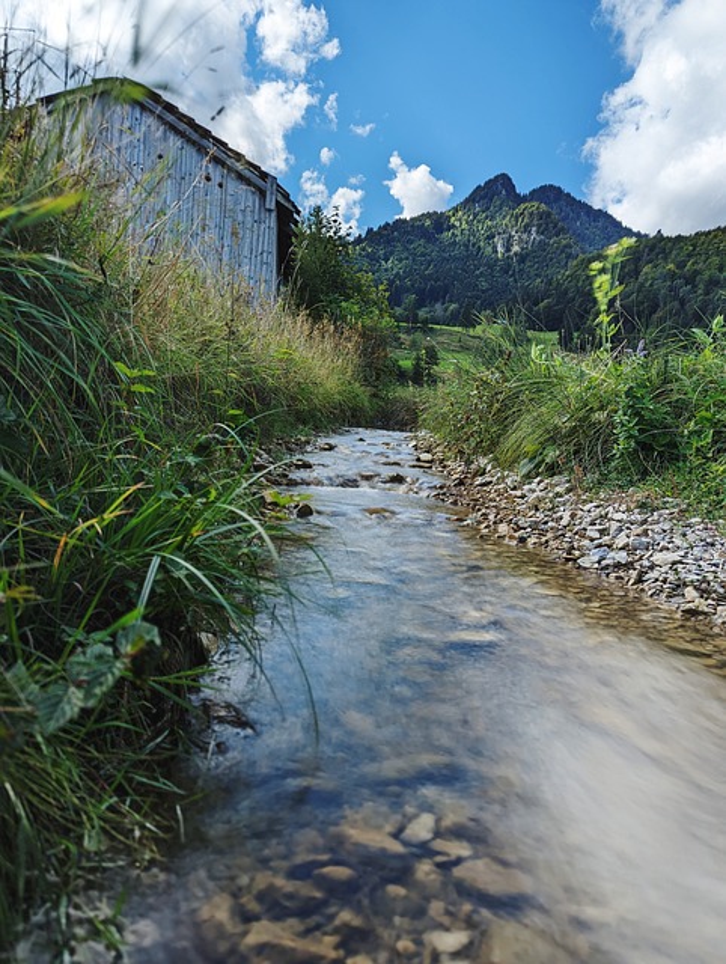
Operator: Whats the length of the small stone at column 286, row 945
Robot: 12.8 centimeters
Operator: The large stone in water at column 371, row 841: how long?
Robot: 10.3 centimeters
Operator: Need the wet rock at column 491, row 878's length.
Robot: 11.0 centimeters
